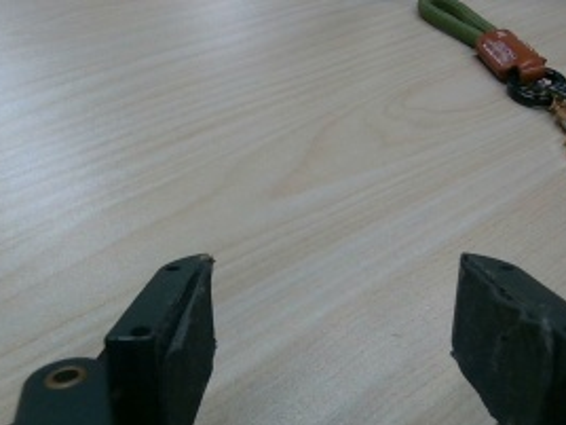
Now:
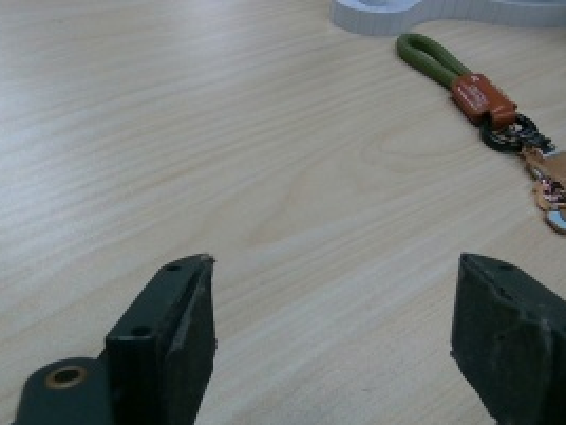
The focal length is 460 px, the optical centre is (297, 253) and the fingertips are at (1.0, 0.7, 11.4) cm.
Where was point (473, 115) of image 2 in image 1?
[500, 70]
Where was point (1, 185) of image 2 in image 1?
[21, 143]
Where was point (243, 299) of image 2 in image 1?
[268, 248]
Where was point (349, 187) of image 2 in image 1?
[374, 141]
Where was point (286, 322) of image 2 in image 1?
[311, 270]
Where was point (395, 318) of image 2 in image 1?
[424, 266]
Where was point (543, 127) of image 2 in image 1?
out of view
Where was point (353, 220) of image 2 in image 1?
[379, 173]
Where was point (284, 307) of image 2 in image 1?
[308, 256]
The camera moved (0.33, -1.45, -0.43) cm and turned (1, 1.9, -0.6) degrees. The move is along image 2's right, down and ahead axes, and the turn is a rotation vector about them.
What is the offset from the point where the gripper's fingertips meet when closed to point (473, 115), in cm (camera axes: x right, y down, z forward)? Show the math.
Match in image 1: (500, 70)
Lens distortion: small
With the camera's turn undone = (500, 70) rotated by (-1, -1.9, 0.6) degrees = (483, 84)
Shift in y = 84 - 115 = -31 px
Pixels from centre = 84 - 253 = -169 px
Depth = (focal length * move down - pixels from centre * move ahead) / shift = (460 * (-1.45) - (-169) * (-0.43)) / (-31) = (-667 - 72.67) / (-31) = -739.67 / (-31) = 23.9 cm
Right of the camera = (x - centre x) * depth / focal length = (473 - 297) * 23.9 / 460 = 9.1 cm
Down from the camera = (y - centre y) * depth / focal length = (115 - 253) * 23.9 / 460 = -7.2 cm
Offset = (right, down, depth) - fingertips = (9.1, -7.2, 23.9) - (1.0, 0.7, 11.4) = (8.1, -7.9, 12.5) cm
Would closing now pinch that exact spot? no
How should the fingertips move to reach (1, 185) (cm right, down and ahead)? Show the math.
Match in image 1: (21, 143)
Lens distortion: small
With the camera's turn undone = (21, 143) rotated by (-1, -1.9, 0.6) degrees = (2, 146)
Shift in y = 146 - 185 = -39 px
Pixels from centre = 146 - 253 = -107 px
Depth = (focal length * move down - pixels from centre * move ahead) / shift = (460 * (-1.45) - (-107) * (-0.43)) / (-39) = (-667 - 46.01) / (-39) = -713.01 / (-39) = 18.3 cm
Right of the camera ≈ -11.9 cm
Down from the camera ≈ -2.8 cm
Offset = (right, down, depth) - fingertips = (-11.9, -2.8, 18.3) - (1.0, 0.7, 11.4) = (-12.9, -3.5, 6.9) cm
Would closing now pinch that exact spot? no
